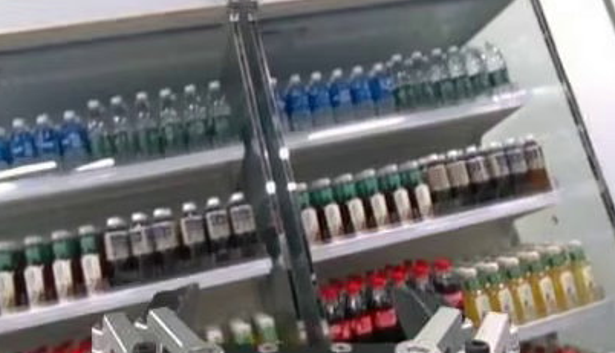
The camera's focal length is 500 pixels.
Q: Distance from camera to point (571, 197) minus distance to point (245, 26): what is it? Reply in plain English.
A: I'd say 26 cm.
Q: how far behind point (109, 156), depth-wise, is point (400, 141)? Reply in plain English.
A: Estimated 36 cm.
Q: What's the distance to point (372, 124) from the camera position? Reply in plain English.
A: Roughly 156 cm.
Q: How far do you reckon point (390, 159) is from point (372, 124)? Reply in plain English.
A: I get 30 cm.
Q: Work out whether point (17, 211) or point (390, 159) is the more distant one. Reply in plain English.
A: Point (390, 159) is the farther one.
